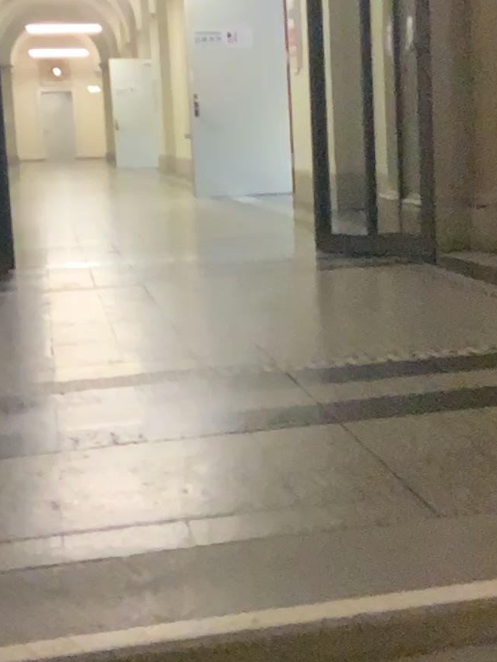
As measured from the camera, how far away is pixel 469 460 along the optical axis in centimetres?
228

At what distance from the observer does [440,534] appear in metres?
1.88

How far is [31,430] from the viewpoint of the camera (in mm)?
2696

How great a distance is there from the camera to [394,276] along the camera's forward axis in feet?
15.6

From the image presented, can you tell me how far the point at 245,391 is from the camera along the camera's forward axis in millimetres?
2966

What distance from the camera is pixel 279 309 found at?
4.10m

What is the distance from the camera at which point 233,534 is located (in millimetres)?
1937

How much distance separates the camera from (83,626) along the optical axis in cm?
162
